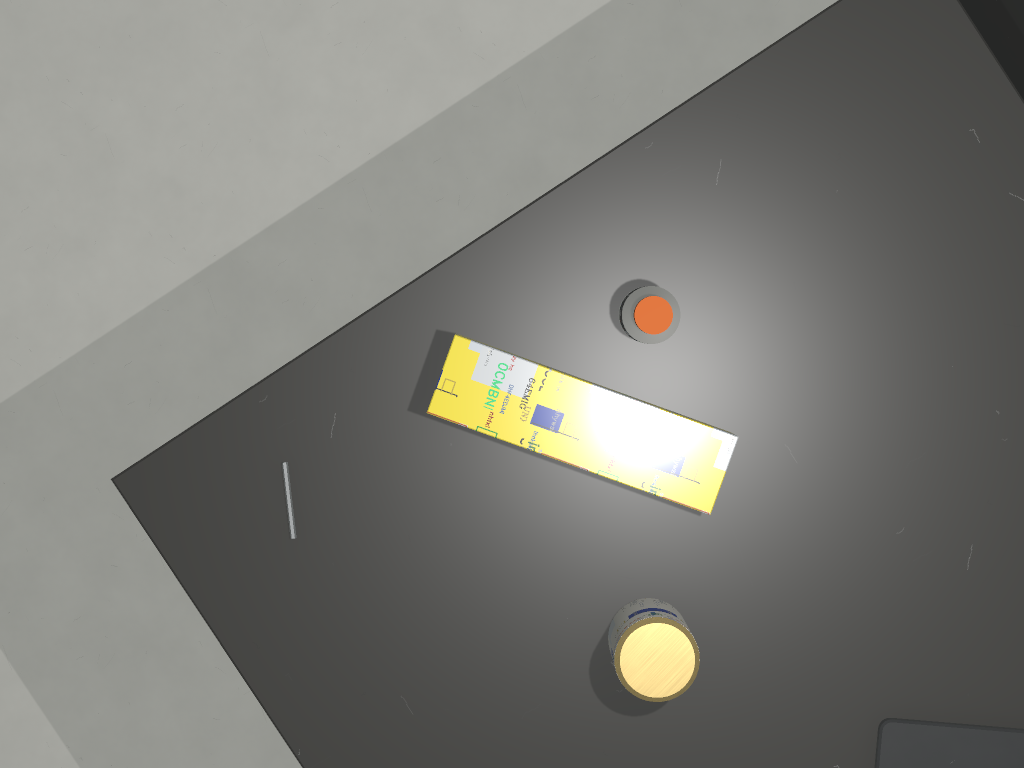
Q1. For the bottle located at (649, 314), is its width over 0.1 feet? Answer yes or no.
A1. Yes.

